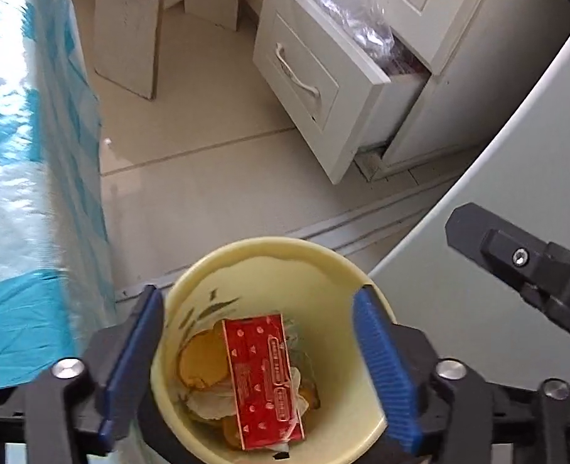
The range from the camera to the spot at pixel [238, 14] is 87.2 centimetres.
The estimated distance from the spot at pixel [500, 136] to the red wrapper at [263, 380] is 34.1 centimetres.
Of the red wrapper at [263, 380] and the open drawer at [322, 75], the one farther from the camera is the open drawer.
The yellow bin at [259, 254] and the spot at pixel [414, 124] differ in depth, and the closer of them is the yellow bin at [259, 254].
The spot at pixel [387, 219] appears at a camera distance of 73.2 centimetres.
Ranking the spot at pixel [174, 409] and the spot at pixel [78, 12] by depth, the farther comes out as the spot at pixel [78, 12].
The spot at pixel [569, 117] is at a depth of 21.2 centimetres.
